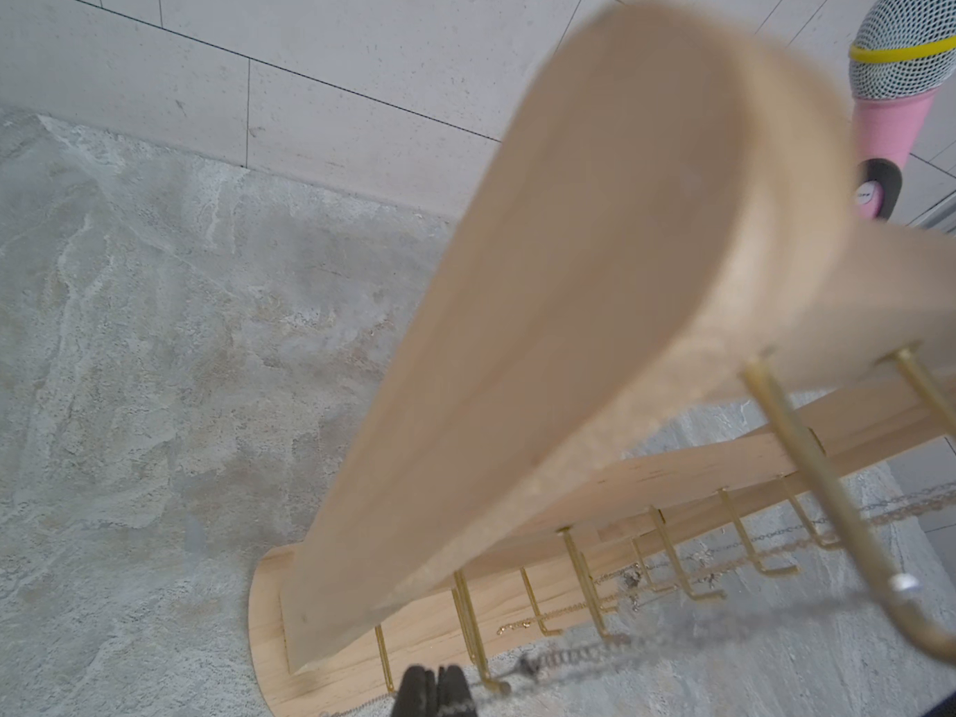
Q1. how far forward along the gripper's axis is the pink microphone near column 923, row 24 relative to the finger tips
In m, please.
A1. 0.228 m

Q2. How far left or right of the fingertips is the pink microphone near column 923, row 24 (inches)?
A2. right 9.5 in

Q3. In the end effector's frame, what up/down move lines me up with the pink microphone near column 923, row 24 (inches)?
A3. up 5.8 in

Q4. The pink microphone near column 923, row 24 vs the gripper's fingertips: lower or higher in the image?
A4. higher

